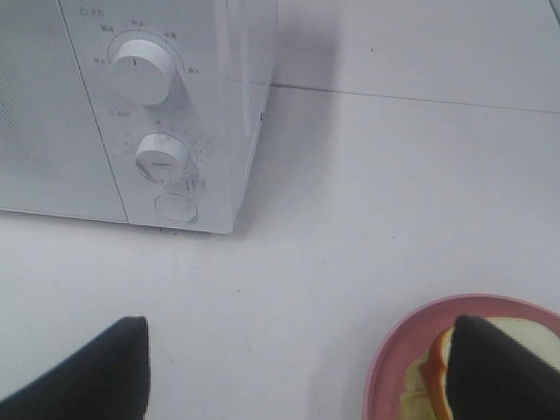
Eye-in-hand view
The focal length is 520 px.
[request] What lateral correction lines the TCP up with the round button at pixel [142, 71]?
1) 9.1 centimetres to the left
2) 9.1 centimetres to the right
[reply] 1) 9.1 centimetres to the left
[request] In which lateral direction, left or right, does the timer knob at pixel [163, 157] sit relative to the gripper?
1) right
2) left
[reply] 2) left
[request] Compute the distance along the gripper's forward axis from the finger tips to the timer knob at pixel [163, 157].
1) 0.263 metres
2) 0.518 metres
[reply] 1) 0.263 metres
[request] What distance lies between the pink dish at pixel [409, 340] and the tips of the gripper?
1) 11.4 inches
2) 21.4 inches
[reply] 1) 11.4 inches
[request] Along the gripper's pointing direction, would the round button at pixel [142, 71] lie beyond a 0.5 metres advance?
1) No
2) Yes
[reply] 1) No
